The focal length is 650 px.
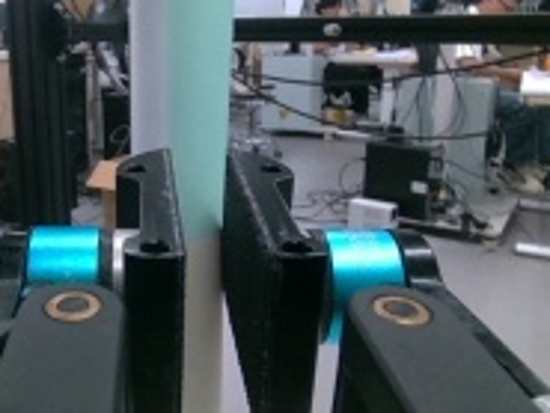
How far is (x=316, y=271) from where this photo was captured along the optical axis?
0.257 feet

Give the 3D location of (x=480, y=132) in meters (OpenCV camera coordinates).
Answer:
(0.931, -0.353, 3.271)

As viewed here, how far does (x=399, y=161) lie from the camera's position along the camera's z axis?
3.102 meters

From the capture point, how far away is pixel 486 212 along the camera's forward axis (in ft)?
10.691

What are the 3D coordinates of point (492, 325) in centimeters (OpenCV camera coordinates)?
(67.3, 37.8, 227.3)

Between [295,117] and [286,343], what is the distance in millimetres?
5173

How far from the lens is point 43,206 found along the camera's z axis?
1245 mm

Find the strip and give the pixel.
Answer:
(200,46)

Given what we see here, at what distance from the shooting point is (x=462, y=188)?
10.763 feet

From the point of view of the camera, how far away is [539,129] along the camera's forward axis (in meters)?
3.637

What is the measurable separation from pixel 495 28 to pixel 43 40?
2.540 feet

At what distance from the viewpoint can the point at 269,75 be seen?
16.469 ft

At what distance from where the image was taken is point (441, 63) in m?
3.242
